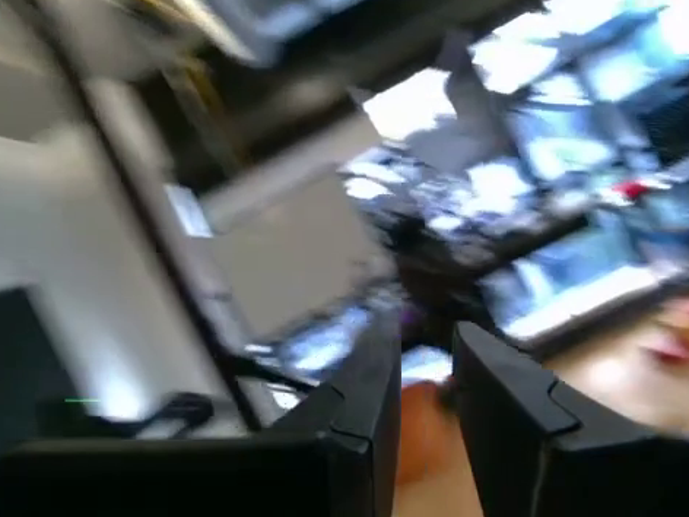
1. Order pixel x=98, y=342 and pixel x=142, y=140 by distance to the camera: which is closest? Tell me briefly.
pixel x=98, y=342
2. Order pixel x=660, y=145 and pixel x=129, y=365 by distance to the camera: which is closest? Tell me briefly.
pixel x=660, y=145
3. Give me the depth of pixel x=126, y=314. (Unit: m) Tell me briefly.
3.0 metres.
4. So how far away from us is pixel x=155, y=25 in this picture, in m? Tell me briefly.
I'd estimate 2.8 metres.
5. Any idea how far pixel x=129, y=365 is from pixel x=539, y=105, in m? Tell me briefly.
~2.9 metres
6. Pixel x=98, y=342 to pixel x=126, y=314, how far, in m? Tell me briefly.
0.3 metres or so.
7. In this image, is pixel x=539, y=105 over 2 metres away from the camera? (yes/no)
yes
